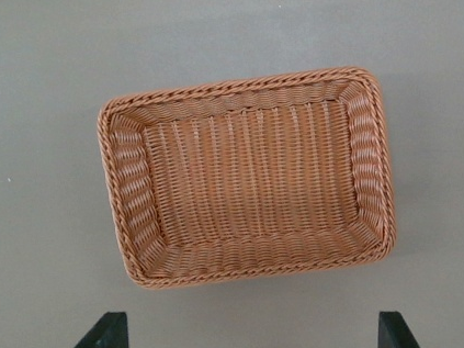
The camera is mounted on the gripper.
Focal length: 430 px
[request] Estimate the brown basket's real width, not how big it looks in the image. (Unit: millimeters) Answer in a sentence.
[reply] I'd say 330 millimetres.
